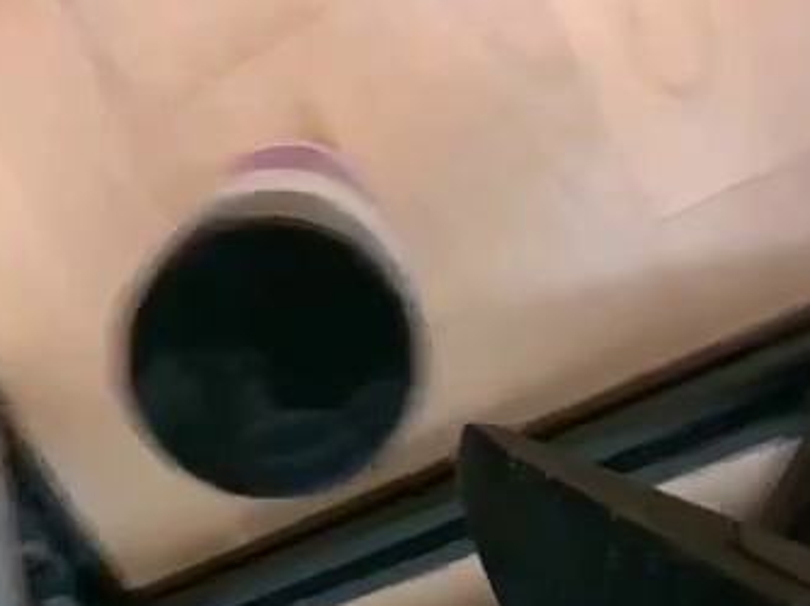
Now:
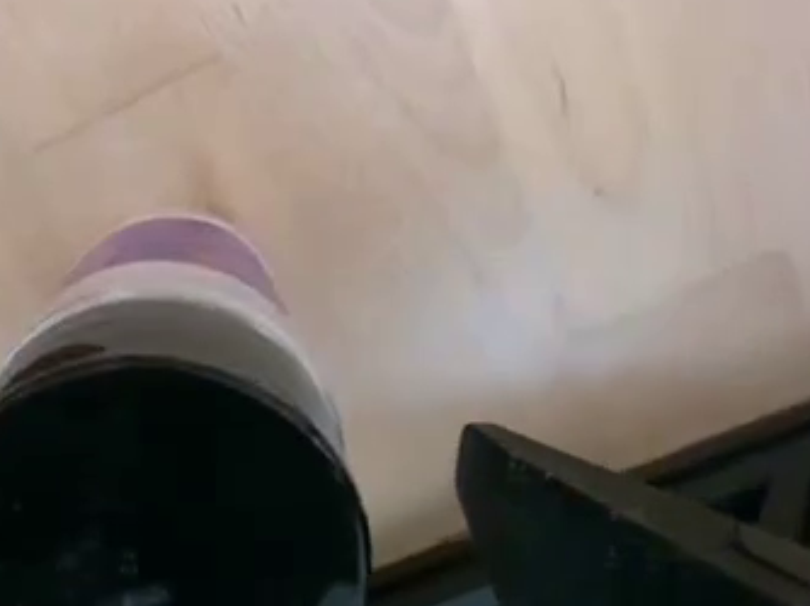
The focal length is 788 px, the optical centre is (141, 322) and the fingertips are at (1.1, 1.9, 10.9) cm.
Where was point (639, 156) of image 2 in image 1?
[706, 54]
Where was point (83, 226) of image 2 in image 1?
[213, 163]
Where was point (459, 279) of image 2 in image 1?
[546, 183]
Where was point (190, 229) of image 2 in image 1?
[296, 154]
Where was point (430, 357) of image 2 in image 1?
[520, 256]
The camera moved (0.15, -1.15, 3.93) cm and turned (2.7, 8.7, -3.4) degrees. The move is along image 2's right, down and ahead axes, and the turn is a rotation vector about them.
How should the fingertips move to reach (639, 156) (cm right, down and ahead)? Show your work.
Same point in image 1: (706, 54)
Lens distortion: small
Corrected for the turn = (706, 54) rotated by (-2.7, -8.7, 3.4) degrees = (548, 144)
Disparity in x = 548 - 639 = -91 px
Pixels from centre = 548 - 141 = 407 px
Depth = (focal length * move right - pixels from centre * move ahead) / disparity = (788 * 0.15 - 407 * 3.93) / (-91) = (118.2 - 1599.51) / (-91) = -1481.31 / (-91) = 16.3 cm
Right of the camera = (x - centre x) * depth / focal length = (639 - 141) * 16.3 / 788 = 10.3 cm
Down from the camera = (y - centre y) * depth / focal length = (156 - 322) * 16.3 / 788 = -3.4 cm
Offset = (right, down, depth) - fingertips = (10.3, -3.4, 16.3) - (1.1, 1.9, 10.9) = (9.2, -5.3, 5.4) cm
Between the fingers? no
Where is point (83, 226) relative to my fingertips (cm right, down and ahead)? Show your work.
Same point in image 1: (213, 163)
Lens distortion: small
Corrected for the turn = (213, 163) rotated by (-2.7, -8.7, 3.4) degrees = (101, 203)
Disparity in y = 203 - 226 = -23 px
Pixels from centre = 203 - 322 = -119 px
Depth = (focal length * move down - pixels from centre * move ahead) / disparity = (788 * (-1.15) - (-119) * 3.93) / (-23) = (-906.2 - (-467.67)) / (-23) = -438.53 / (-23) = 19.1 cm
Right of the camera = (x - centre x) * depth / focal length = (83 - 141) * 19.1 / 788 = -1.4 cm
Down from the camera = (y - centre y) * depth / focal length = (226 - 322) * 19.1 / 788 = -2.3 cm
Offset = (right, down, depth) - fingertips = (-1.4, -2.3, 19.1) - (1.1, 1.9, 10.9) = (-2.5, -4.2, 8.2) cm
Between the fingers? no
